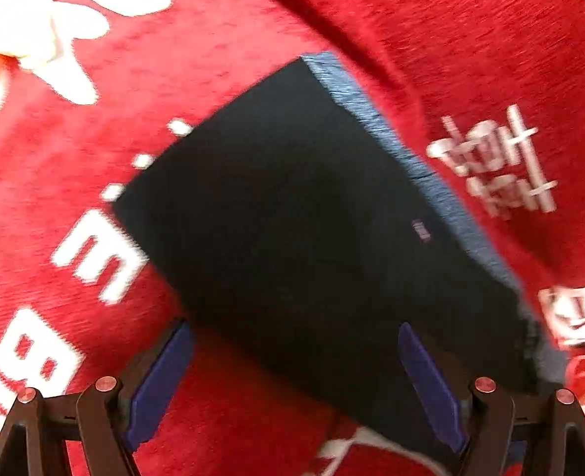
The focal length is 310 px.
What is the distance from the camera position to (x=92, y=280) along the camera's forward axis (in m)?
0.104

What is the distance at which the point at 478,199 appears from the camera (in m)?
0.334

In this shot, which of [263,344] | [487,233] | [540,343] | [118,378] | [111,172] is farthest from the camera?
[487,233]

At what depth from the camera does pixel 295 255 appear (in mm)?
149

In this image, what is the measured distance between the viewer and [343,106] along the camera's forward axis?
169 mm

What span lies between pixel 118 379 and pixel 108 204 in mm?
76

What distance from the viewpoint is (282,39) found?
21.0 centimetres

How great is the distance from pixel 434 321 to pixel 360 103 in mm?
155

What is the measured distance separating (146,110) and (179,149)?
0.110ft

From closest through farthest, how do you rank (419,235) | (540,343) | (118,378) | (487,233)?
(118,378) → (419,235) → (540,343) → (487,233)

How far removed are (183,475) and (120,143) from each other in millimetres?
159

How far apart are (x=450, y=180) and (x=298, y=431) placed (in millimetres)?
306

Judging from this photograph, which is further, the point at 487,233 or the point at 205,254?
the point at 487,233

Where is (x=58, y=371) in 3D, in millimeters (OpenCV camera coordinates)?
(-94, 53, 87)

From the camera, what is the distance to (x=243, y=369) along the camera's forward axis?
134 mm

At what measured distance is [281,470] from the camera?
0.447ft

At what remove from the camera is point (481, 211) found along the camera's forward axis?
1.065ft

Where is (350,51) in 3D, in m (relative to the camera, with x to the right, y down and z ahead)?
(0.053, -0.172, 0.241)

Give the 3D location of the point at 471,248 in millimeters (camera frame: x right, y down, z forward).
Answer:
(152, 9, 229)

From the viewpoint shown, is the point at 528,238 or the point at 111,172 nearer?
the point at 111,172

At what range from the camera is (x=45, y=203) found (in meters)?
0.097

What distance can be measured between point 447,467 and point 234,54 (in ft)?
1.154
